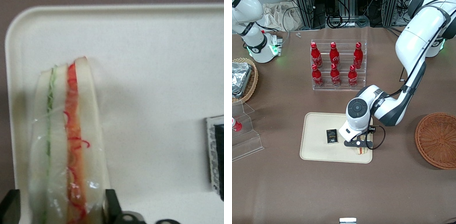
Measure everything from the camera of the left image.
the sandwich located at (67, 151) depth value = 15 centimetres.
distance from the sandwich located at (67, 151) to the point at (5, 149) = 11 centimetres.
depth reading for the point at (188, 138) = 23 centimetres.
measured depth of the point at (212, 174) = 23 centimetres.
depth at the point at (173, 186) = 24 centimetres.
